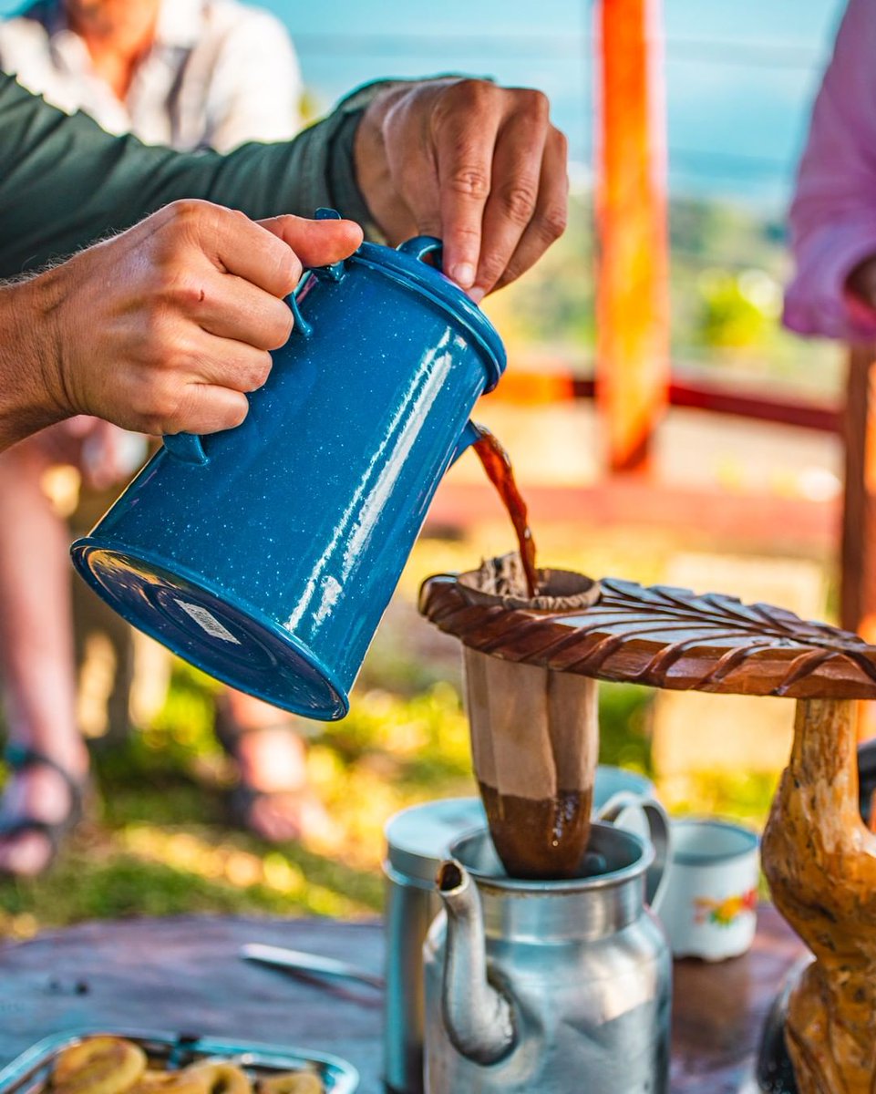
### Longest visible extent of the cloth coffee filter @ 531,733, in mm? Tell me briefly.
I make the cloth coffee filter @ 531,733 about 154 mm.

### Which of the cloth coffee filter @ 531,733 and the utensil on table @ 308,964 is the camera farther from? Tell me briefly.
The utensil on table, I'd say.

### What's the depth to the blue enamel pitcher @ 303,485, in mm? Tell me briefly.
It's roughly 878 mm from the lens.

